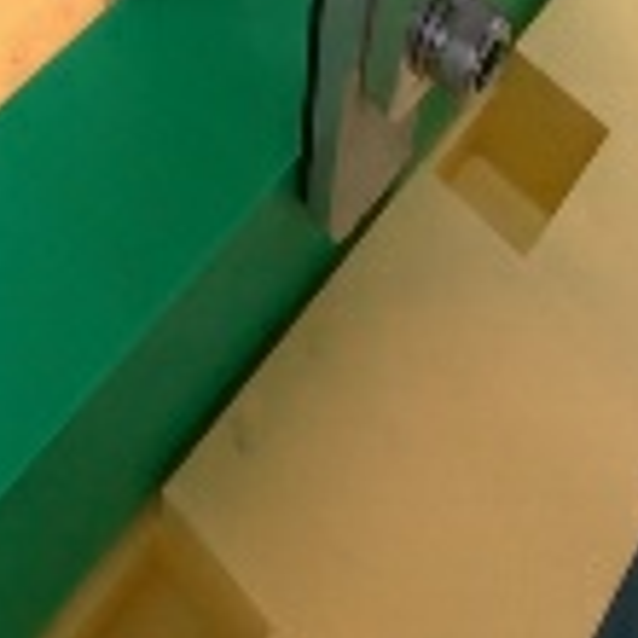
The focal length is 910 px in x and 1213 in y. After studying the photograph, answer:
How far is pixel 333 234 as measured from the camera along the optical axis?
132 mm

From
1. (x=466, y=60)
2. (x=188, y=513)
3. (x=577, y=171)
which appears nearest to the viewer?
(x=466, y=60)

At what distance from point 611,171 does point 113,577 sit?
10.9 centimetres

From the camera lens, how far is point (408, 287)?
161mm

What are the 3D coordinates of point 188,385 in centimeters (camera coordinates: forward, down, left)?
(13.2, 0.7, 1.9)

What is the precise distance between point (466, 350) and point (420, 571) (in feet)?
0.103

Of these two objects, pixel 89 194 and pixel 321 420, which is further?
pixel 321 420

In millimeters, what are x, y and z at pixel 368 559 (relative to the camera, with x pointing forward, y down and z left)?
(140, 27, -7)

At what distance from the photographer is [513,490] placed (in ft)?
0.488

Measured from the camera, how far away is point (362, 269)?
0.161 m

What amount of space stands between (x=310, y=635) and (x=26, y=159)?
0.065 meters

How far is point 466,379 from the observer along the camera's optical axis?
0.156m

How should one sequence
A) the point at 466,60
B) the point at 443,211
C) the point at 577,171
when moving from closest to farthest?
the point at 466,60 → the point at 443,211 → the point at 577,171

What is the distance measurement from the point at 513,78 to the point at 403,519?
8.3 centimetres

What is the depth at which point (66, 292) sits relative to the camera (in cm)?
11.3

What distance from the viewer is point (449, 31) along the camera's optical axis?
0.376ft

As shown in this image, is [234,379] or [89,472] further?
[234,379]

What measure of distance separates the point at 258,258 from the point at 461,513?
4.5 centimetres

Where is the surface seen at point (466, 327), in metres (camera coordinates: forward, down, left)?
(0.160, 0.001, -0.025)

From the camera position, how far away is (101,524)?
129mm

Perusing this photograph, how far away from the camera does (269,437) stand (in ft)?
0.475

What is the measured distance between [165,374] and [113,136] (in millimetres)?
26

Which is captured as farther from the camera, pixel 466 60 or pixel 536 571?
pixel 536 571
